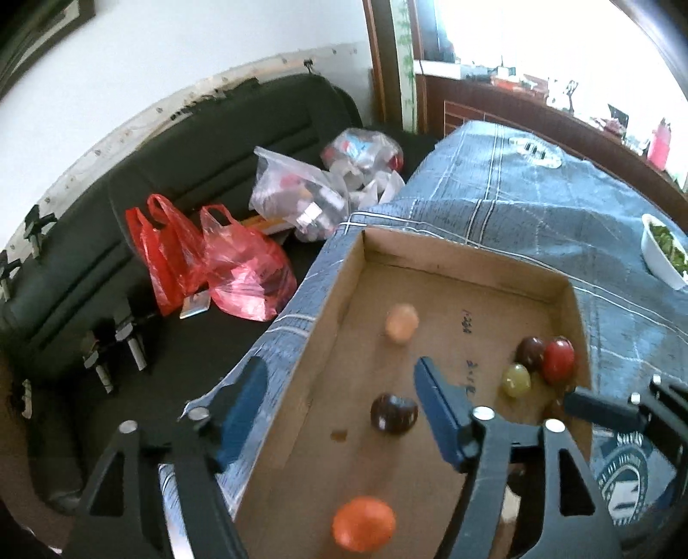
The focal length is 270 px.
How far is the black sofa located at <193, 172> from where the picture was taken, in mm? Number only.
717
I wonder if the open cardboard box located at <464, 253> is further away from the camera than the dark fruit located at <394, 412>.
yep
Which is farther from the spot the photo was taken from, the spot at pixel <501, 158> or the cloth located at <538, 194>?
spot at pixel <501, 158>
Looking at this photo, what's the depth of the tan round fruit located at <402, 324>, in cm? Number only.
18.1
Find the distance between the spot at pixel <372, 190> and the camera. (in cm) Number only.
74.2
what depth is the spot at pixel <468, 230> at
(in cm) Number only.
26.7
